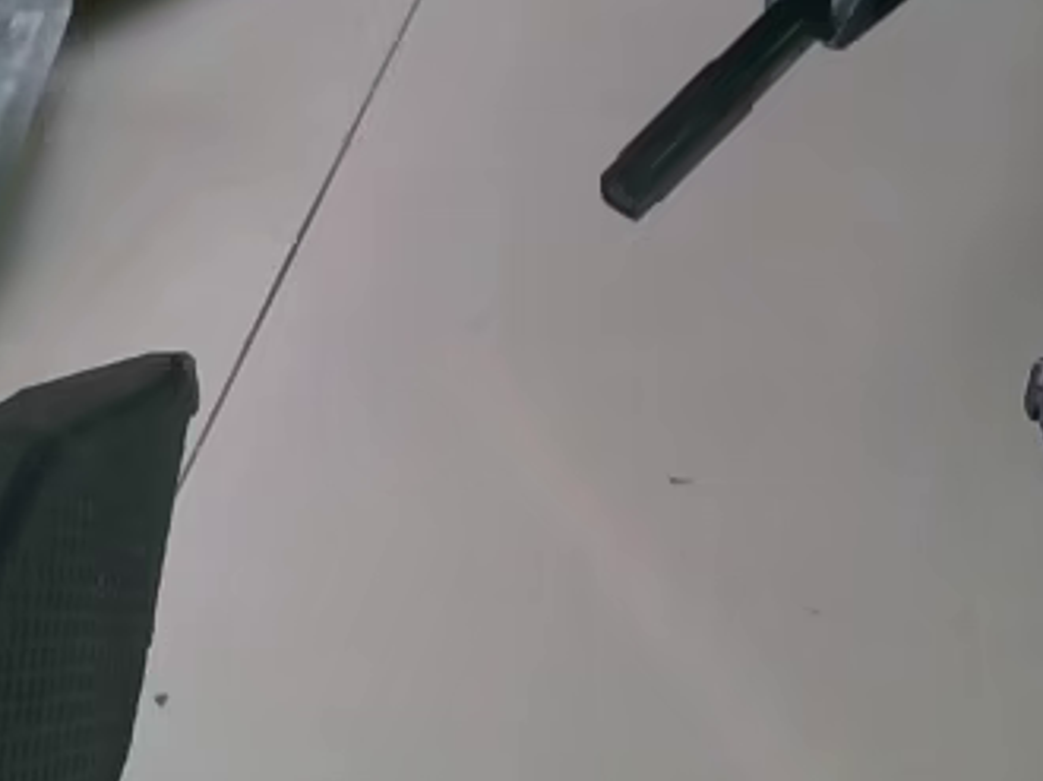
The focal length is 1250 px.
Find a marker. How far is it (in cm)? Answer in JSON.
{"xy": [706, 124], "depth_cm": 20.4}
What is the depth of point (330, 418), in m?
0.262
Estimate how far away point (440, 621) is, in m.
0.219
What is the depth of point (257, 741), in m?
0.214
